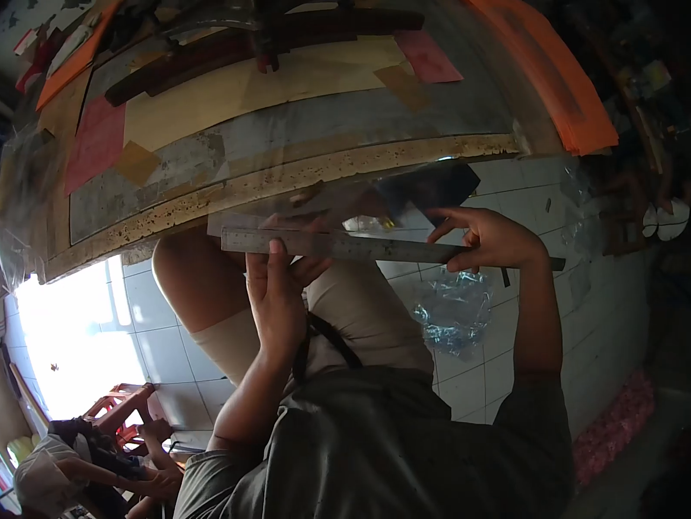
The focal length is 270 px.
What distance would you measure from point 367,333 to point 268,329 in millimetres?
245

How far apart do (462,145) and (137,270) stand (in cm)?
144.9

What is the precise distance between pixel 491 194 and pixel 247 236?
143.7 centimetres

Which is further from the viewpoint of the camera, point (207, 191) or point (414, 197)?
point (414, 197)

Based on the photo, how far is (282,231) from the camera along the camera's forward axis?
0.289m

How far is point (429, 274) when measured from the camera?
4.033 ft

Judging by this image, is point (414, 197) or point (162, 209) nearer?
point (162, 209)

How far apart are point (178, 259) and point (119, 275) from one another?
1119 mm

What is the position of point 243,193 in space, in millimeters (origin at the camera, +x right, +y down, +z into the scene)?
(-118, -76, 285)

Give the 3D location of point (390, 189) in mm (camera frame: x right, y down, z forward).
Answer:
(208, -321, 1182)

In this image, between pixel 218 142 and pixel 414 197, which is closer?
pixel 218 142

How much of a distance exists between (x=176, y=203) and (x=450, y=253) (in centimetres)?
35.6

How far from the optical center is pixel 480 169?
1282 millimetres

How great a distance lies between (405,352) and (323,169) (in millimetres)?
350

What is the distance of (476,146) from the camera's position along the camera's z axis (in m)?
0.328

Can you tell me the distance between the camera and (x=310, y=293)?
57.5 centimetres

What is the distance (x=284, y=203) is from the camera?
0.286 meters

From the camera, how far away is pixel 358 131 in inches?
11.83

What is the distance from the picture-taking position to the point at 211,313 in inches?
16.05

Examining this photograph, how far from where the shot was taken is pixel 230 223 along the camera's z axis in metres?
0.277

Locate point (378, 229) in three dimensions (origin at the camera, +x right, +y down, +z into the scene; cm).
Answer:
(14.9, -13.7, 120.1)
